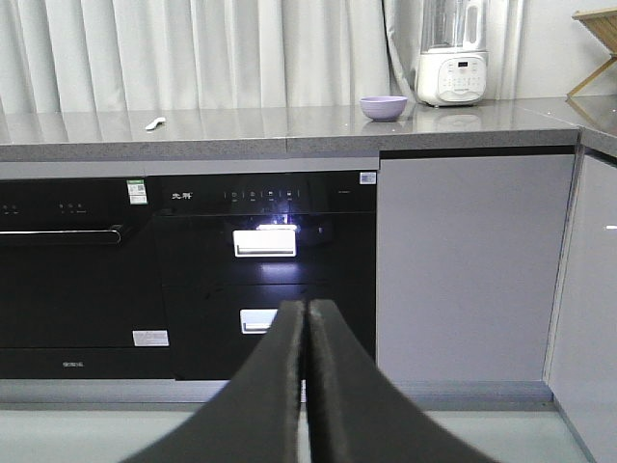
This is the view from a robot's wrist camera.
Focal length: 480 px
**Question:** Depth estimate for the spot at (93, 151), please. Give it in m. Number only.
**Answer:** 1.20

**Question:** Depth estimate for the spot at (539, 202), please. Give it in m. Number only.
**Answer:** 1.20

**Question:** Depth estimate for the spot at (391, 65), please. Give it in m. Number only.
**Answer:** 1.72

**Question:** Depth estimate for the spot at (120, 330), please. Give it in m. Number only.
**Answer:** 1.39

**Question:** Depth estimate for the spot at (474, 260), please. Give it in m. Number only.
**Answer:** 1.26

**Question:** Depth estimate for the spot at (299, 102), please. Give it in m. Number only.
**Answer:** 1.78

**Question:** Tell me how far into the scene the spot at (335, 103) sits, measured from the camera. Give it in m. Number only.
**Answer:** 1.77

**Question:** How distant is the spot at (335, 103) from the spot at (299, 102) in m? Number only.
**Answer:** 0.13

